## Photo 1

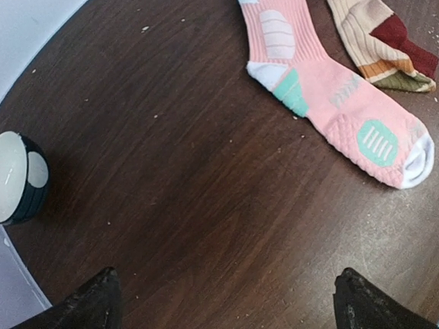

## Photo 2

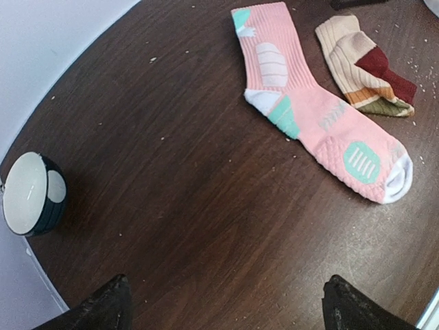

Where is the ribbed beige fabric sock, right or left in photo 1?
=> Right
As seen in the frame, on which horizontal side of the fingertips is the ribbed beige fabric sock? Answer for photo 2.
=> Right
